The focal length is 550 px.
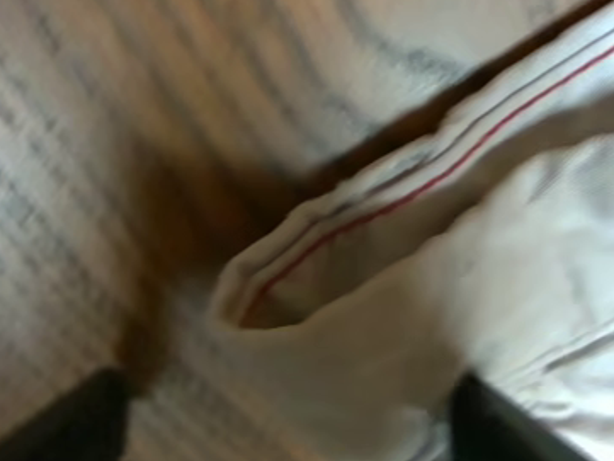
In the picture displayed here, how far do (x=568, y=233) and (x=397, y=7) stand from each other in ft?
0.184

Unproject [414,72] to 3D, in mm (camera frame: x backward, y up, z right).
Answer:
(-86, 25, 17)

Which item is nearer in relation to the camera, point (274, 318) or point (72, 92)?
point (72, 92)

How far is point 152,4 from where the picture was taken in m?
0.076

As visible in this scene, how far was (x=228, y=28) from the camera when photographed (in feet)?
0.260

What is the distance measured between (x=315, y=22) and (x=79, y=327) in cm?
6.3

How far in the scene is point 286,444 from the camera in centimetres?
11.1

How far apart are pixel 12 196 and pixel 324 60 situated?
0.052m

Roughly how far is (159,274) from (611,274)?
0.087 meters

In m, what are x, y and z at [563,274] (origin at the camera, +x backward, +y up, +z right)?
(-0.110, -0.009, 0.050)

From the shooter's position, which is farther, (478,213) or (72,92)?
(478,213)

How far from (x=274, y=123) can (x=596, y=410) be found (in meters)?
0.100

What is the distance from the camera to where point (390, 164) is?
3.57 inches

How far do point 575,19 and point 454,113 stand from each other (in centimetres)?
2.4

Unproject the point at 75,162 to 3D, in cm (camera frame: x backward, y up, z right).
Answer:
(-8.3, 1.0, -3.5)

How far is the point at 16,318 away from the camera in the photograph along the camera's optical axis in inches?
3.60

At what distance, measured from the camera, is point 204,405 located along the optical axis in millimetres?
104

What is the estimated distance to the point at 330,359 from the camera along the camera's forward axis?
0.328ft

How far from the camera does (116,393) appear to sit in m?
0.091

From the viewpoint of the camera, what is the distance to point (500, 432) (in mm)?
76
